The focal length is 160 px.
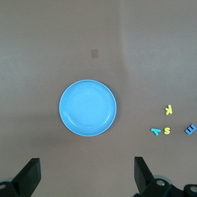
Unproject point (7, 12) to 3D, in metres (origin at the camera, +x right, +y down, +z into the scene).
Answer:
(-0.311, -0.296, 0.545)

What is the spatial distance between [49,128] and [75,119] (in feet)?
0.340

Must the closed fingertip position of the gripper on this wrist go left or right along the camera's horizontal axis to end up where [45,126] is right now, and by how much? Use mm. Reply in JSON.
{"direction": "left", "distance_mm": 187}

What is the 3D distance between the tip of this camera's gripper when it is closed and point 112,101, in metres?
0.395

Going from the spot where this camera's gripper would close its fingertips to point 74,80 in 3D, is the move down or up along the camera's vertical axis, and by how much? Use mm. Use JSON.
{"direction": "up", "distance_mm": 127}

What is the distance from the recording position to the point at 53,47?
55.4cm

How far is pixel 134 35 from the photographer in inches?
21.51

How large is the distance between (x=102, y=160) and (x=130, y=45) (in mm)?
430

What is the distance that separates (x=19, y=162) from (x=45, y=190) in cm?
14.9

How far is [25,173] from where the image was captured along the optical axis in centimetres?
12.0

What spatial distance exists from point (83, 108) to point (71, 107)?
0.044 m

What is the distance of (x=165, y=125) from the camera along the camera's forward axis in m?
0.576

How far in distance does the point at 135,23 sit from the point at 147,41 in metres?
0.072

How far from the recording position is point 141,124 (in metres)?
0.577

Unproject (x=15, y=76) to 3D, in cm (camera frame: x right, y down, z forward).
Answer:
(-29.6, -8.0, 56.7)

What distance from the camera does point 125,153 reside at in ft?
1.931

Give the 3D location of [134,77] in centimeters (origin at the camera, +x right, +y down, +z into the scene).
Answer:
(12.8, -7.3, 56.1)

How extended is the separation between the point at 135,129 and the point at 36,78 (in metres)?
0.402

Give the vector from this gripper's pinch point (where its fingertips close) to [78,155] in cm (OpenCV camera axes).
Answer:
(-6.4, 14.7, 42.8)

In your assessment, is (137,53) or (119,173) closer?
(137,53)

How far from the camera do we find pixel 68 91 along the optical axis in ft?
1.810

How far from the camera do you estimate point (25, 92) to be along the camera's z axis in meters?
0.572

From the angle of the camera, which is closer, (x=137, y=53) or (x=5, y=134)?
(x=137, y=53)

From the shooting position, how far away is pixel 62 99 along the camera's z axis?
1.800 ft
